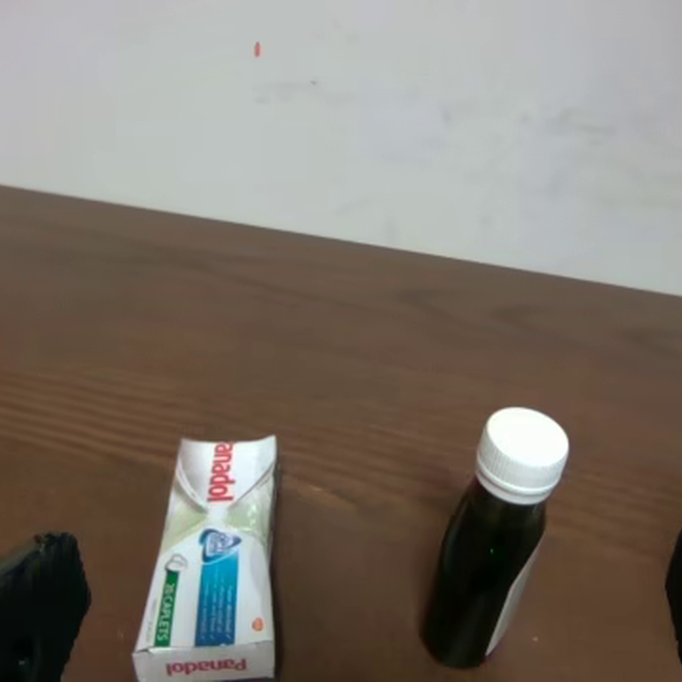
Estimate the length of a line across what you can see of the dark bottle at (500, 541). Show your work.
True span ≈ 3.4 cm
Opposite edges: (450, 522), (537, 555)
Span in the image = √((537 − 450)² + (555 − 522)²) = 93 px
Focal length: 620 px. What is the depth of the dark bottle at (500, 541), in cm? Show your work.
Distance = focal length × true span / span in the image = 620 × 3.4 / 93 = 22.7 cm
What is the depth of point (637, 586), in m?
0.306
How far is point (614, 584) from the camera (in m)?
0.305
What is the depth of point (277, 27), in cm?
55.9
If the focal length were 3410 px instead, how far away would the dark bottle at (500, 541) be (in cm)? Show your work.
Distance = focal length × true span / span in the image = 3410 × 3.4 / 93 = 124.7 cm
